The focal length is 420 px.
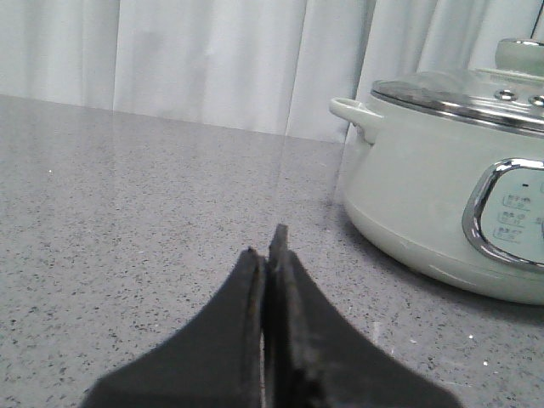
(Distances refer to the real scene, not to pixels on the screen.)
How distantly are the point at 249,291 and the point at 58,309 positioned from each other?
19.6 centimetres

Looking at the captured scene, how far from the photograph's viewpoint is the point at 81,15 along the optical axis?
27.72 inches

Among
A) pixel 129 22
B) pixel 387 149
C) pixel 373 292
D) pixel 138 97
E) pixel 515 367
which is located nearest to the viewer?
pixel 515 367

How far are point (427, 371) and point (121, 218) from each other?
0.870 ft

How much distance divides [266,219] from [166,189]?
119 mm

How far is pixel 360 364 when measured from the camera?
0.213 feet

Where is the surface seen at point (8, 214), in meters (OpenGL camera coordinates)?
(-0.216, -0.024, -0.344)

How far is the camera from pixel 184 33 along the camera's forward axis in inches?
28.41

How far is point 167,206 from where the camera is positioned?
402 mm

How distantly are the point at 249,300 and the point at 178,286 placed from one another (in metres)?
0.203

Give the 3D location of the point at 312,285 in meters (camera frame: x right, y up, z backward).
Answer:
(0.009, -0.024, -0.100)

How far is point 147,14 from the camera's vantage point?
706mm

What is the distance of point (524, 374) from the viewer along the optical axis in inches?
9.73

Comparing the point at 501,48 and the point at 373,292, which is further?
the point at 501,48

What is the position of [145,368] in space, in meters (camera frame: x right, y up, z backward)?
(-0.018, -0.026, -0.061)

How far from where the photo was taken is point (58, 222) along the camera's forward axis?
0.343 metres

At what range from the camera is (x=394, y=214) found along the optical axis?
326 millimetres

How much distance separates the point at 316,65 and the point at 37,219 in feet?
1.762

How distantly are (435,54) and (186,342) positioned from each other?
0.780 m

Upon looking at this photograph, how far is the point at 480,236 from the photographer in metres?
0.285

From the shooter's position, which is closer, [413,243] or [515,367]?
[515,367]

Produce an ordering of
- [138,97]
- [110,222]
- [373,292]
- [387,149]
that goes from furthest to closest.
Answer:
[138,97]
[110,222]
[387,149]
[373,292]

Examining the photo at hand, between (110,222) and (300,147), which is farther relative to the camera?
(300,147)
